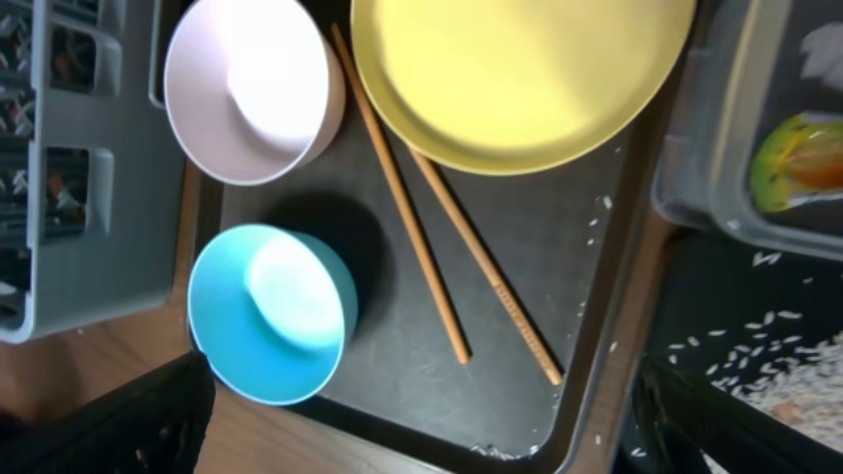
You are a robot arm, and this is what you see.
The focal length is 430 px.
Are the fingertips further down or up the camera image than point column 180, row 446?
The fingertips are further up in the camera image.

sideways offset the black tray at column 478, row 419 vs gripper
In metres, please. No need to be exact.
0.04 m to the right to line up with the black tray at column 478, row 419.

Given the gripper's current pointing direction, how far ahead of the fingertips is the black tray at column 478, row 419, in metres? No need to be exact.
Something like 0.14 m.

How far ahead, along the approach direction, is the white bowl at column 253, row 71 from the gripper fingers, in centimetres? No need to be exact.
25 cm from the fingertips.

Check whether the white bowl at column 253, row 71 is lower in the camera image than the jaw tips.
No.

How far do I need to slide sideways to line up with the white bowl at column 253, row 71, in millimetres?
Should be 119 mm to the left.

